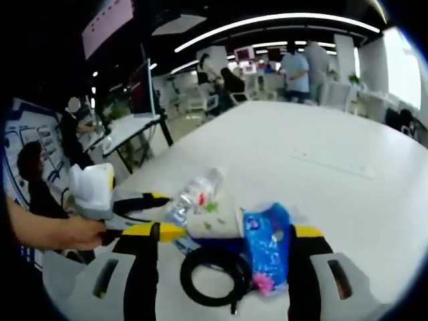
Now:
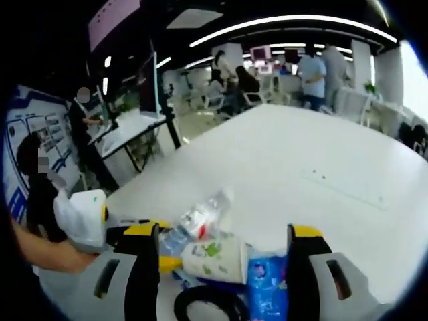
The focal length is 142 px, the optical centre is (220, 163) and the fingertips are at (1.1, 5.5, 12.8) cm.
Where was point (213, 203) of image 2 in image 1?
[208, 178]
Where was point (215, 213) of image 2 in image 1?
[211, 185]
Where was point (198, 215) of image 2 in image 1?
[197, 186]
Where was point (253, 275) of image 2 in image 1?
[248, 228]
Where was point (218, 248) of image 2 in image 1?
[216, 204]
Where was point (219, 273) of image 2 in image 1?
[218, 226]
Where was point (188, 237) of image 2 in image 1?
[189, 207]
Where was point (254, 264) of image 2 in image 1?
[248, 218]
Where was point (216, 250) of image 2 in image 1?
[214, 206]
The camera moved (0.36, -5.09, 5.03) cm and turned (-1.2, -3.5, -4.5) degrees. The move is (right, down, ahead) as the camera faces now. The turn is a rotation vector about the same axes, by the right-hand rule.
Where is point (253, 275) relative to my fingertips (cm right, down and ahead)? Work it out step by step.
In image 1: (248, 228)
Lens distortion: too large to triangulate
Estimated depth ~ 13.8 cm
Right of the camera ~ 4.3 cm
Down from the camera ~ 14.7 cm
Offset = (right, down, depth) - fingertips = (4.3, 14.7, 13.8) - (1.1, 5.5, 12.8) = (3.2, 9.2, 1.0) cm
Between the fingers? no
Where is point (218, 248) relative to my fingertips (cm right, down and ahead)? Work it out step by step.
In image 1: (216, 204)
Lens distortion: too large to triangulate
Estimated depth ~ 15.7 cm
Right of the camera ~ -0.3 cm
Down from the camera ~ 10.9 cm
Offset = (right, down, depth) - fingertips = (-0.3, 10.9, 15.7) - (1.1, 5.5, 12.8) = (-1.4, 5.4, 2.9) cm
Between the fingers? no
